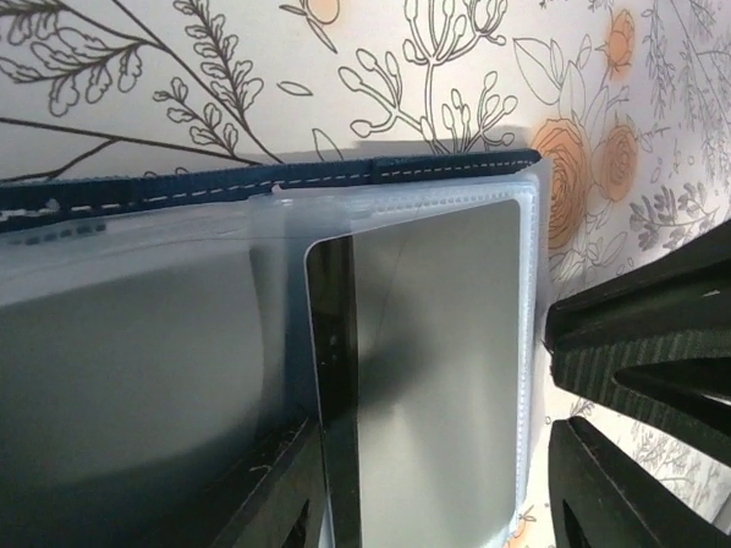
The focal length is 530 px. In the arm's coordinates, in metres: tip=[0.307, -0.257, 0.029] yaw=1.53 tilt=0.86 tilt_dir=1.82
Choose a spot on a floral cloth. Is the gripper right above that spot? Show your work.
Floral cloth: at (161, 67)
Where the gripper would land: (390, 420)
Error right in the picture ≈ -0.032 m
Error up in the picture ≈ 0.064 m
Picture right, in the arm's axes = (cos(yaw), sin(yaw)) = (cos(1.53), sin(1.53)) = (0.041, 0.999)
Picture up, in the arm's axes = (-sin(yaw), cos(yaw)) = (-0.999, 0.041)
Move = error right × picture right + error up × picture up = -0.032 × (0.041, 0.999) + 0.064 × (-0.999, 0.041) = (-0.065, -0.029) m
Goal = tip + move = (0.307, -0.257) + (-0.065, -0.029) = (0.242, -0.286) m
Distance to move = √((-0.065)² + (-0.029)²) = 0.071 m
Lined up (within 0.02 m)? 0.071 ≥ 0.02, so no
